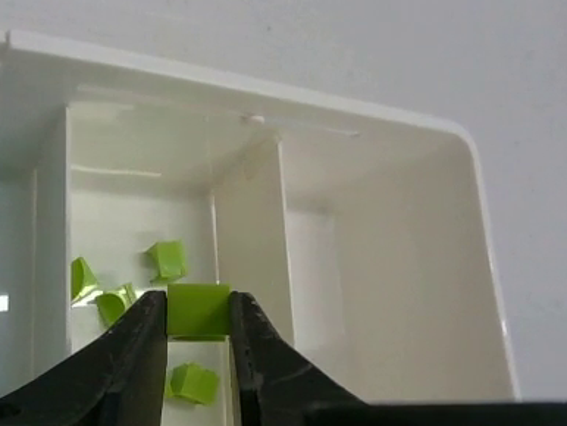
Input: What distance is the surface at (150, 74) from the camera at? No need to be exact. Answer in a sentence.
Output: The depth of the surface at (150, 74) is 19 centimeters.
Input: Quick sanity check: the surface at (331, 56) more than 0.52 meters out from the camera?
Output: No
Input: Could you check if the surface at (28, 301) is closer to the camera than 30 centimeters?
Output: Yes
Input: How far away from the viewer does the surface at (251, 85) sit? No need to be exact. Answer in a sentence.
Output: The surface at (251, 85) has a depth from the camera of 21 centimeters.
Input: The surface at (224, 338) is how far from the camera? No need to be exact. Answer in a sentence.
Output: Along the camera's viewing axis, the surface at (224, 338) is 14 centimeters out.
